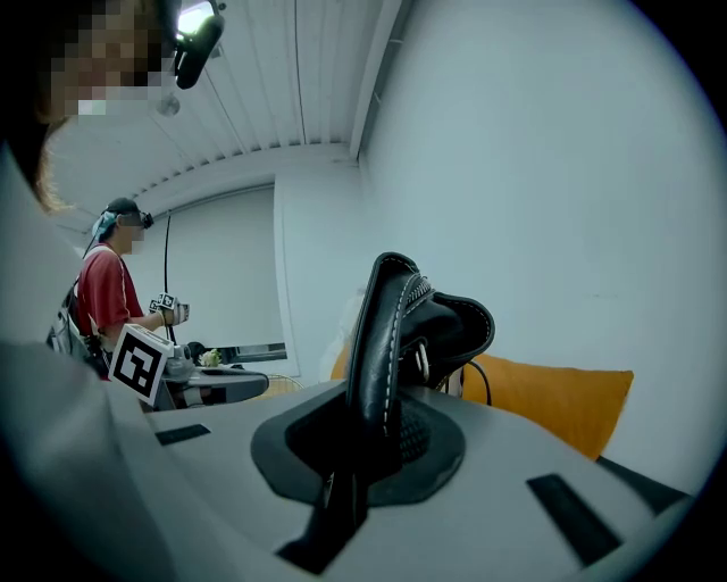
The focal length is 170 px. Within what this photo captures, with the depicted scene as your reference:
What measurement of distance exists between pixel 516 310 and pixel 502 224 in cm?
23.9

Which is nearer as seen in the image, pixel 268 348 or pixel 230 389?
pixel 230 389

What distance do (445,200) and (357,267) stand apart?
47.59 inches

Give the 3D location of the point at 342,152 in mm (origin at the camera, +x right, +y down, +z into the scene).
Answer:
(-278, -1688, 1747)

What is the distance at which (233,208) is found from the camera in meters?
1.702

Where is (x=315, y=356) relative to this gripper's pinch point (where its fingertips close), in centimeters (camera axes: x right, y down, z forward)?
(-50.8, 60.7, 156.4)

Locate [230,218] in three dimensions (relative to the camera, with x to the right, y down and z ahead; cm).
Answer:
(-165.6, -89.7, 169.6)

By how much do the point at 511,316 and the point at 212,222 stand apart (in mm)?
2791

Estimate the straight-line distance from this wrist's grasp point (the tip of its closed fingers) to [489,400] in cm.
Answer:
38.3

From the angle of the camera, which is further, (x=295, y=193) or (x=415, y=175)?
(x=295, y=193)

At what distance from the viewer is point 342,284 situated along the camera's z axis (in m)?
1.719

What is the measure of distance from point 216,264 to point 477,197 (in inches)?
96.97

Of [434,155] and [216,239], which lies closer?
[434,155]

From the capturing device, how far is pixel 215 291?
1.670 metres

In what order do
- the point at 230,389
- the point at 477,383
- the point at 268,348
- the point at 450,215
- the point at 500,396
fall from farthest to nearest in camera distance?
the point at 268,348 > the point at 450,215 > the point at 477,383 > the point at 500,396 > the point at 230,389

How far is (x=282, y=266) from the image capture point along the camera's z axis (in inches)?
65.55

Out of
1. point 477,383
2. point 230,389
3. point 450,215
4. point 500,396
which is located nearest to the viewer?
point 230,389

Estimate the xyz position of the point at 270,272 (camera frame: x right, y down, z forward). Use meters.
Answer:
(-1.060, -0.223, 1.786)

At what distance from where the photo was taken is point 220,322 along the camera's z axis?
168.5 centimetres

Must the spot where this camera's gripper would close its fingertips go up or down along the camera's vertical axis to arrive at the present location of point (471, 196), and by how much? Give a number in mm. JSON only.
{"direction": "up", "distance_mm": 373}

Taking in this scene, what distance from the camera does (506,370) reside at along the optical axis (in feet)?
0.981

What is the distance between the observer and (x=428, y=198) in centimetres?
71.9

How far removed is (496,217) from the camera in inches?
15.84

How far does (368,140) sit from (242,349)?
9.505ft

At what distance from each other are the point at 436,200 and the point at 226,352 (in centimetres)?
259.1

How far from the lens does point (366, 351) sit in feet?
0.304

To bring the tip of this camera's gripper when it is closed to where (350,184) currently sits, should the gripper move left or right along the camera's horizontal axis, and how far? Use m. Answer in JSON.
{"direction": "left", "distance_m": 0.164}
